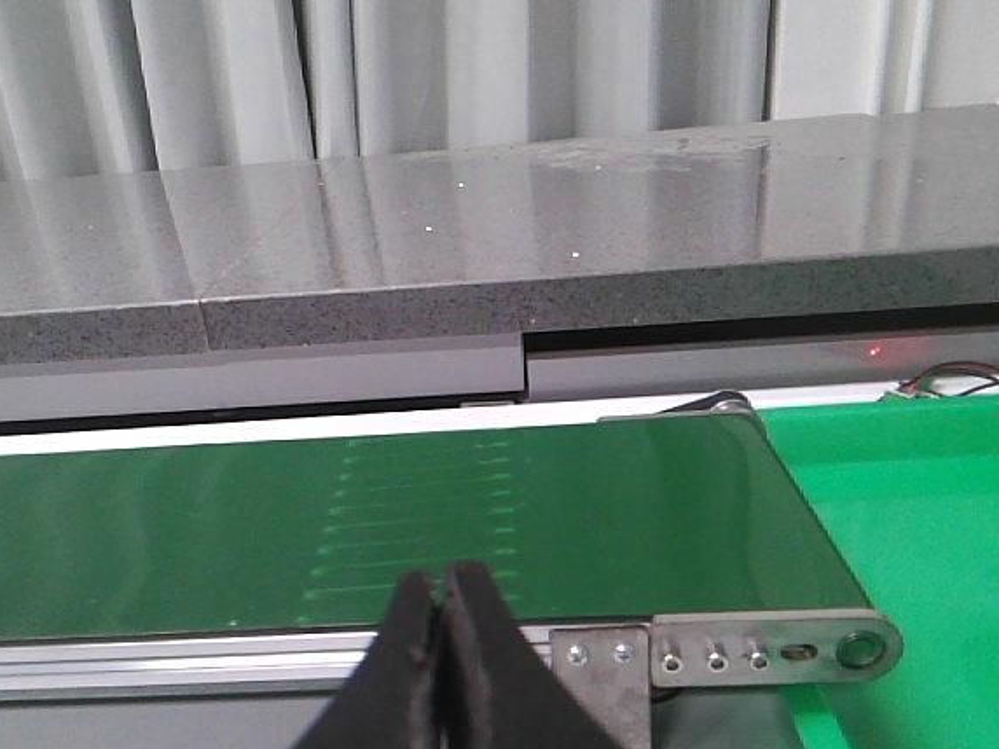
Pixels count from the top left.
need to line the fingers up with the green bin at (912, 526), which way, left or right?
Looks like right.
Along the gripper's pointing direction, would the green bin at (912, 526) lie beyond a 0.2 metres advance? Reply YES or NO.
YES
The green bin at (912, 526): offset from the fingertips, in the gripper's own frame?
Shift 0.237 metres right, 0.140 metres down and 0.280 metres forward.
